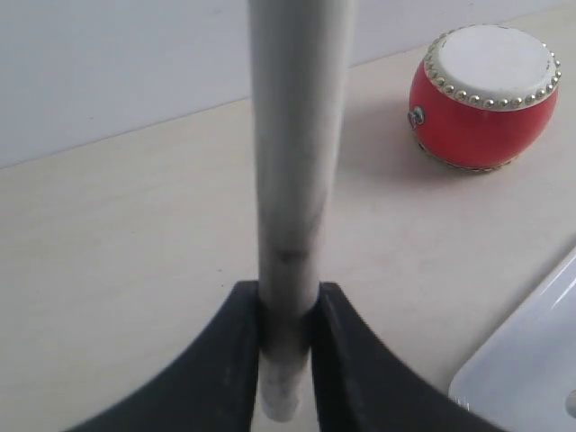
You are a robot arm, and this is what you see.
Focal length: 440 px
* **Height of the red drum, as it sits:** 4.3 inches
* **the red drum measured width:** 5.2 inches
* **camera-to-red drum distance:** 15.9 inches
